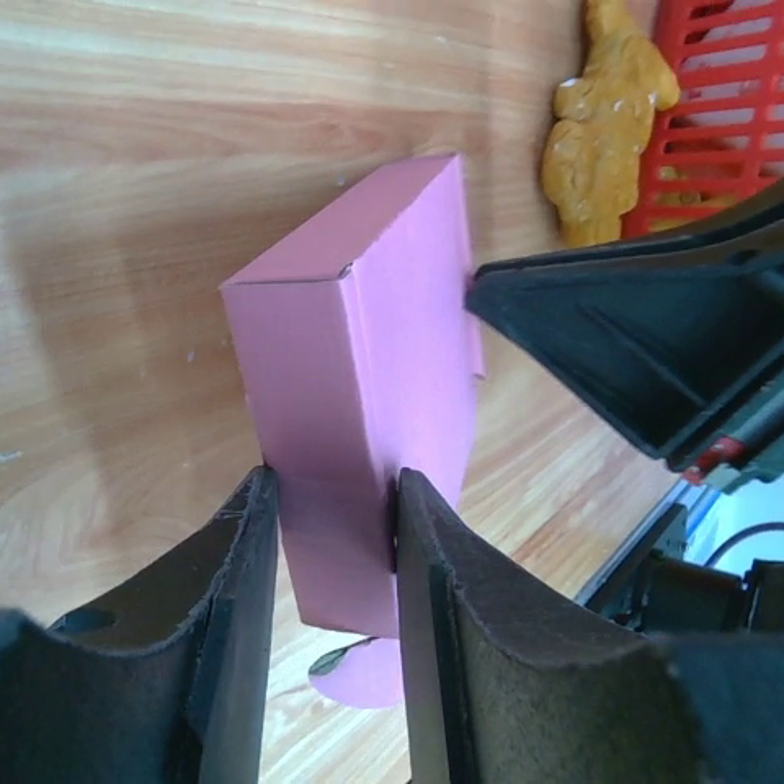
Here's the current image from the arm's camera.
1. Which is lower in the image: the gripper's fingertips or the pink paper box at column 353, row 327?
the gripper's fingertips
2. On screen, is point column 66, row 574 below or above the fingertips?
below
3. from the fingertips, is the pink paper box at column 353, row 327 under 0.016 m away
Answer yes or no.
no
